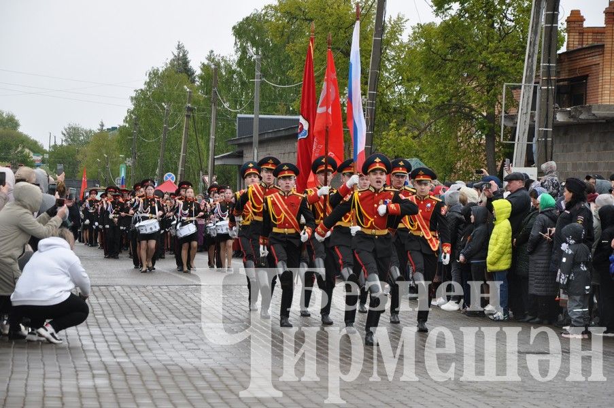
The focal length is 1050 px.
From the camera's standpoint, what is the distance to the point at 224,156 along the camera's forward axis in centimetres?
5891

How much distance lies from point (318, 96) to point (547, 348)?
141 ft

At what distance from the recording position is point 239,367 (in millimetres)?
9719

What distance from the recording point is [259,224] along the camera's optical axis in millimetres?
14281

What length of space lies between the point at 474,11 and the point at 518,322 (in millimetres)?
27950

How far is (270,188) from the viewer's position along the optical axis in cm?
1398

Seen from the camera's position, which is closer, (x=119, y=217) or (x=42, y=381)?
(x=42, y=381)

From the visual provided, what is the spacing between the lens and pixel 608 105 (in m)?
26.3

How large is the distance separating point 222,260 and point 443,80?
66.7ft

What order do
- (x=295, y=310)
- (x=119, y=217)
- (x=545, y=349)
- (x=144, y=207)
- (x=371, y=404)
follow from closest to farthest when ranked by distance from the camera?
(x=371, y=404) < (x=545, y=349) < (x=295, y=310) < (x=144, y=207) < (x=119, y=217)

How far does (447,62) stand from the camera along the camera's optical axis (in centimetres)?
4144

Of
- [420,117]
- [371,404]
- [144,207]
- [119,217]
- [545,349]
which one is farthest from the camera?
[420,117]

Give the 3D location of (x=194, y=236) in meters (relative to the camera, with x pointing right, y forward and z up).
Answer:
(-2.43, 22.61, -0.70)

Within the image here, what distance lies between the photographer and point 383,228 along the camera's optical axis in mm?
12117

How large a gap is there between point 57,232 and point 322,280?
143 inches

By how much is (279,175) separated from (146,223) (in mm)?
9743

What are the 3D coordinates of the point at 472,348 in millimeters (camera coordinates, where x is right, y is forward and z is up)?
(1804, 11414, -1571)

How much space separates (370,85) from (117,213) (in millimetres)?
8459

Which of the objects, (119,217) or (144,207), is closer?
(144,207)

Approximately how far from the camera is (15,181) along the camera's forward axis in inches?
477

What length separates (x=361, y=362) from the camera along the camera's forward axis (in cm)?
1019

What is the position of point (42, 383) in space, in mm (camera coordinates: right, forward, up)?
(-2160, 8570, -1463)
